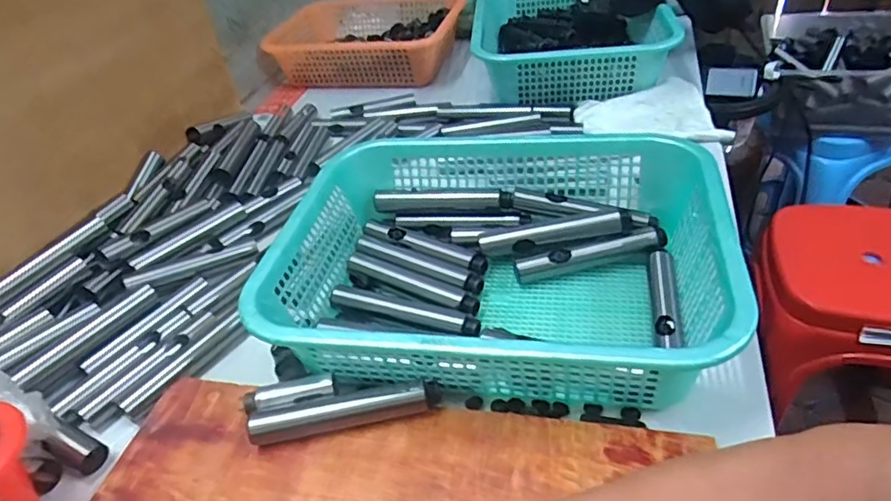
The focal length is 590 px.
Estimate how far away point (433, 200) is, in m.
0.647
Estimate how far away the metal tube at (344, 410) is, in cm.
47.5
